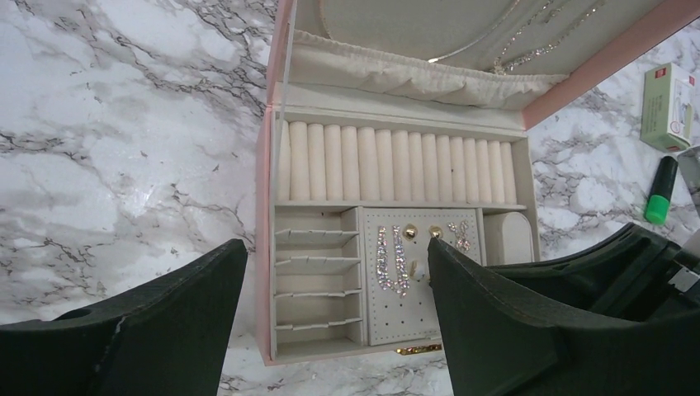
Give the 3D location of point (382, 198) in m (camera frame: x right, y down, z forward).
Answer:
(0.022, -0.003, 0.275)

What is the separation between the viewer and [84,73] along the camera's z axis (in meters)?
0.277

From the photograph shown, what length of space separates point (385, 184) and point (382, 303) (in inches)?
3.48

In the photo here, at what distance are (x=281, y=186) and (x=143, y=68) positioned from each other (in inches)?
6.51

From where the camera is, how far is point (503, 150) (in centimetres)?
32.3

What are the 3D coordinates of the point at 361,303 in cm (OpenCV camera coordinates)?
(0.6, 7.0, 24.7)

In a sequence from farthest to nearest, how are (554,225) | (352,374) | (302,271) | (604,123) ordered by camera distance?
(604,123) → (554,225) → (352,374) → (302,271)

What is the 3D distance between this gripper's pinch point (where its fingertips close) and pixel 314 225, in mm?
119

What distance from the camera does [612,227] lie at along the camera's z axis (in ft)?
1.493

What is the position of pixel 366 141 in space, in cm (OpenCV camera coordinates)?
(1.0, -4.7, 27.5)

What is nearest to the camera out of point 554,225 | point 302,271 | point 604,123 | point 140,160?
point 302,271

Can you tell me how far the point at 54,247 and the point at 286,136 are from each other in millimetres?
187

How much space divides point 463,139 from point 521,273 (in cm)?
14.6

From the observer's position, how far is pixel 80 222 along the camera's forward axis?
0.264 metres

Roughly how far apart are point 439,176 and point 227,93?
7.77 inches

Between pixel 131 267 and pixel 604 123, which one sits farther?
pixel 604 123

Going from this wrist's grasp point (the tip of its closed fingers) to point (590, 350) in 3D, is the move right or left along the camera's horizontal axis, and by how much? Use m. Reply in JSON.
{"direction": "right", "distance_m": 0.041}

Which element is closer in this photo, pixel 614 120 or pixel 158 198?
pixel 158 198

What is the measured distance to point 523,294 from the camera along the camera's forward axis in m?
0.088

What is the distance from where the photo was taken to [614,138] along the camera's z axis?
0.479 m

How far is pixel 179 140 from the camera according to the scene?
0.295 metres

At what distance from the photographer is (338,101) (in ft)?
0.849

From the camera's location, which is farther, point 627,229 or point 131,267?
point 131,267

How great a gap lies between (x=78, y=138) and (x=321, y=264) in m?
0.211

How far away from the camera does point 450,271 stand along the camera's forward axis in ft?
0.387

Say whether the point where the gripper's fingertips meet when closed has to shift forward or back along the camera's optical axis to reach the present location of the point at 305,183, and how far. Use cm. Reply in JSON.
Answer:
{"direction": "forward", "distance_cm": 10.5}

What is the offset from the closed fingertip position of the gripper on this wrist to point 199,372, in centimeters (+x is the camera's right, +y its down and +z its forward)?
(-3.7, 3.1, -4.6)
